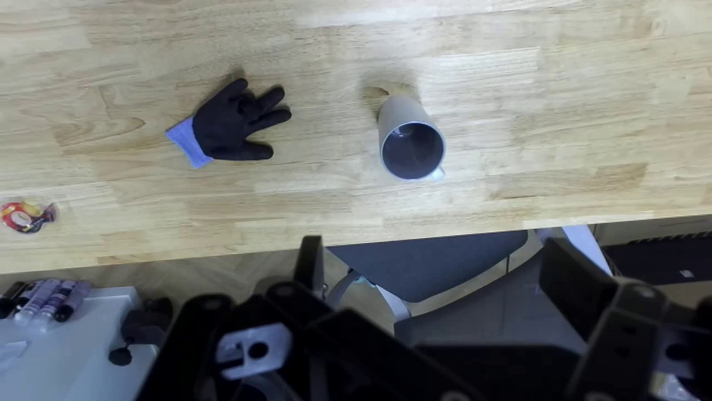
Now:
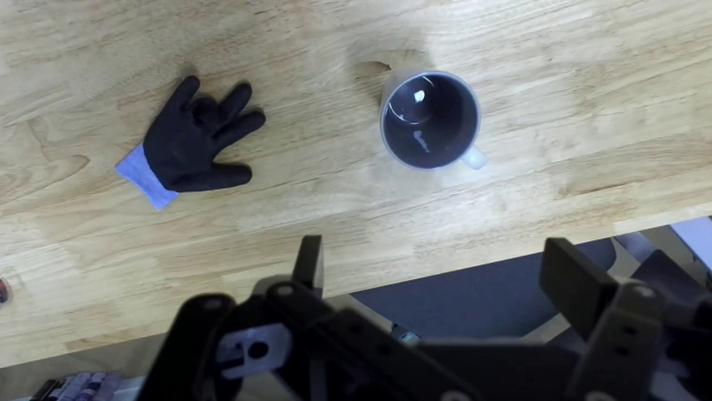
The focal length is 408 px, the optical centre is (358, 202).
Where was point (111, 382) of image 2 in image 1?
[81, 290]
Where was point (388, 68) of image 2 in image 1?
[387, 93]
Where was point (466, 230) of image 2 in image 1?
[421, 212]
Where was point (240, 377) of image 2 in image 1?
on the gripper
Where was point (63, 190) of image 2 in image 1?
[118, 142]
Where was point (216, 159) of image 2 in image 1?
[247, 138]
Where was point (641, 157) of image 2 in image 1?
[548, 180]
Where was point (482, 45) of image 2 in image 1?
[455, 89]
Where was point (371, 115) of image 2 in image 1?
[369, 124]
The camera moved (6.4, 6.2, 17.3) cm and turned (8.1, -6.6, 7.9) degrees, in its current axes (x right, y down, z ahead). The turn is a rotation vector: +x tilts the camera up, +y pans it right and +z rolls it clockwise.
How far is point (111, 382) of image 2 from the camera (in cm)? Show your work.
Same point in image 1: (81, 290)
Lens distortion: small
Without the rotation = (81, 290) rotated by (-8.1, 6.6, -7.9) degrees = (152, 378)
Parallax in x = 152 - 111 = 41 px
Pixels from centre = 152 - 358 = -206 px
Depth = (focal length × move right - pixels from centre × move ahead) / parallax = (408 × 6.4 - (-206) × 17.3) / 41 = (2611.2 - (-3563.8)) / 41 = 6175 / 41 = 150.6 cm
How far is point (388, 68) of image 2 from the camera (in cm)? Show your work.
Same point in image 1: (387, 93)
Lens distortion: small
Without the rotation = (387, 93) rotated by (-8.1, 6.6, -7.9) degrees = (422, 146)
Parallax in y = 146 - 68 = 78 px
Pixels from centre = 146 - 202 = -56 px
Depth = (focal length × move down - pixels from centre × move ahead) / parallax = (408 × 6.2 - (-56) × 17.3) / 78 = (2529.6 - (-968.8)) / 78 = 3498.4 / 78 = 44.9 cm
